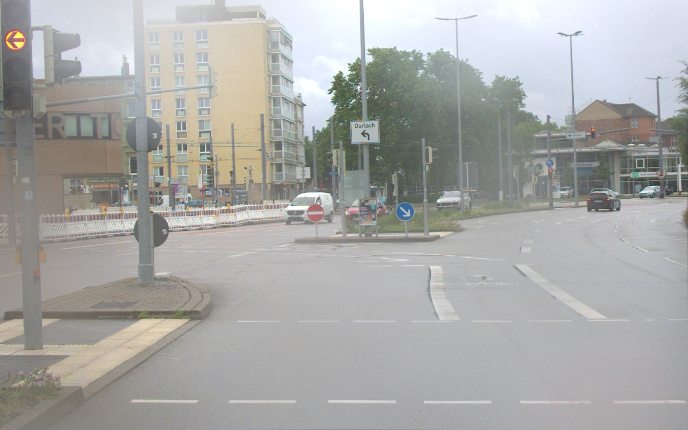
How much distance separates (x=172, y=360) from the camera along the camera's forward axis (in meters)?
11.6

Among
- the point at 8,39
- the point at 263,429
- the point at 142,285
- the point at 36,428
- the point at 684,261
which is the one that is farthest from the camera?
the point at 684,261

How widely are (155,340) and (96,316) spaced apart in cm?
246

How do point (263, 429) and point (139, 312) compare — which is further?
point (139, 312)

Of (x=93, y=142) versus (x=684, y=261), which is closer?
(x=684, y=261)

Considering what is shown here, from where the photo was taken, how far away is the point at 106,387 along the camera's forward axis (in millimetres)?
9847

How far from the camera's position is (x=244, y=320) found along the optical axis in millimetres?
15261

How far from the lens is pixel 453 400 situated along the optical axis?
924 centimetres

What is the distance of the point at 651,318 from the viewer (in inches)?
594

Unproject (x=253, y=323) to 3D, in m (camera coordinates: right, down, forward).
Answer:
(-1.06, 1.35, 14.77)

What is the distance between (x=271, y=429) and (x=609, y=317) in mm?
8167

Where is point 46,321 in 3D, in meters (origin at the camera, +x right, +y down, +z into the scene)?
(-3.60, 1.34, 14.97)

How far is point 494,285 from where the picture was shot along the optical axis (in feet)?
68.4

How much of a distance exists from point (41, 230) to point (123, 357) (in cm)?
3753

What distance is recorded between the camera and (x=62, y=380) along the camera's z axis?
33.5 feet

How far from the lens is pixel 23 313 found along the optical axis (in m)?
15.2

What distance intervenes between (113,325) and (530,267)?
508 inches

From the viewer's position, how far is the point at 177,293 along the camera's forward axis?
18020mm

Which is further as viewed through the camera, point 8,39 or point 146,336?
point 146,336

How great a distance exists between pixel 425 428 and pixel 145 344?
527 centimetres

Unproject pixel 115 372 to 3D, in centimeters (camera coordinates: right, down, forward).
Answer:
(-197, 140, 1070)

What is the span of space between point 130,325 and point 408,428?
7.16m

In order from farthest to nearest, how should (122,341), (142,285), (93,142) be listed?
(93,142), (142,285), (122,341)
